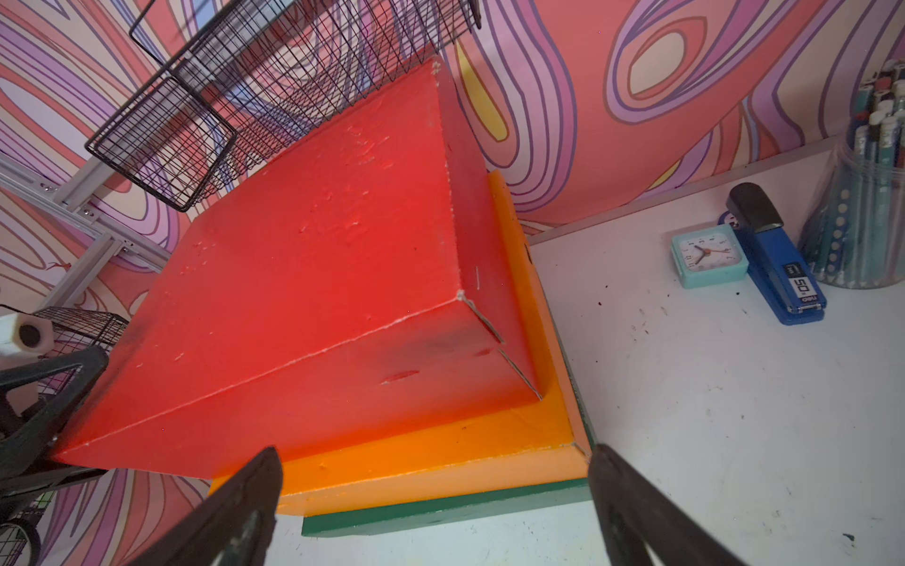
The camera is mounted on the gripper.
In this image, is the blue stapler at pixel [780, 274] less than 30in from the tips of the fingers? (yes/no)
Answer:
yes
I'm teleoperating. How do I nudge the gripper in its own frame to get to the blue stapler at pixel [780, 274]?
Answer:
right by 14.2in, then down by 2.1in, then forward by 9.6in
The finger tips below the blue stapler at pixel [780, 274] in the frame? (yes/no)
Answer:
yes
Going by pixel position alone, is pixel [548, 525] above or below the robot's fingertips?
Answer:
below
